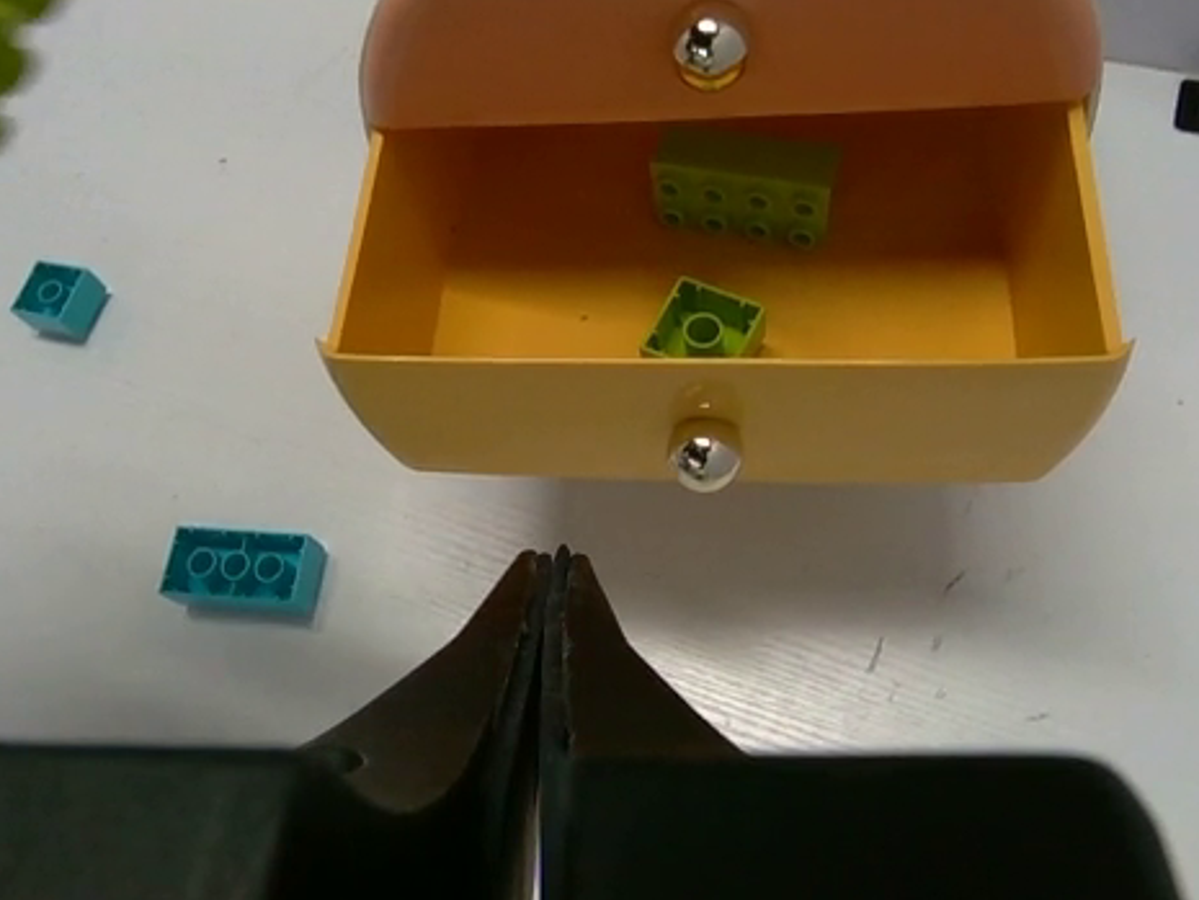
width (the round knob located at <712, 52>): 2cm
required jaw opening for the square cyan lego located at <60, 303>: 4cm
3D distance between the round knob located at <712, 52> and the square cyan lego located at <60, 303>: 40cm
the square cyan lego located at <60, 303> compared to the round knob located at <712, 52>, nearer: The round knob
